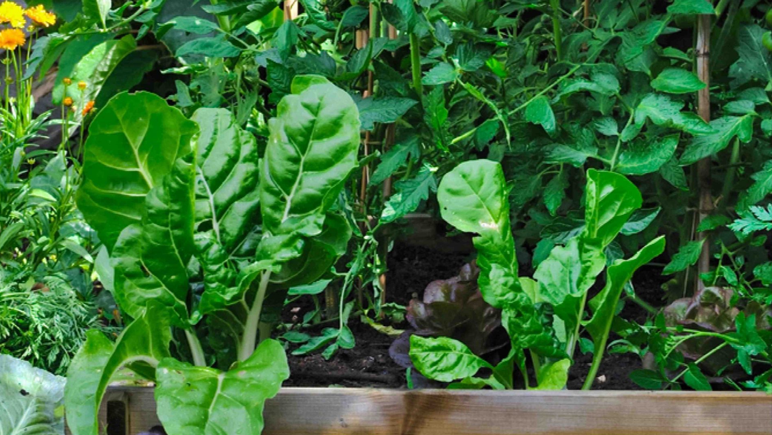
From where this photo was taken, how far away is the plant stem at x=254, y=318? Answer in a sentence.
The depth of the plant stem at x=254, y=318 is 1.79 meters.

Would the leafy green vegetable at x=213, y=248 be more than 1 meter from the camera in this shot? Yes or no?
yes

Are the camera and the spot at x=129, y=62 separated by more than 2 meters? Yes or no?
yes

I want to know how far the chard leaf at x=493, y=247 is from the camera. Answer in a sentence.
In camera coordinates, the chard leaf at x=493, y=247 has a depth of 1.76 meters.

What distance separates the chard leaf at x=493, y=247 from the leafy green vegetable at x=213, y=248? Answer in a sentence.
Between the chard leaf at x=493, y=247 and the leafy green vegetable at x=213, y=248, the distance is 0.36 meters.

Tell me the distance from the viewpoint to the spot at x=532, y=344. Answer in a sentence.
The distance from the camera to the spot at x=532, y=344 is 1.74 meters.

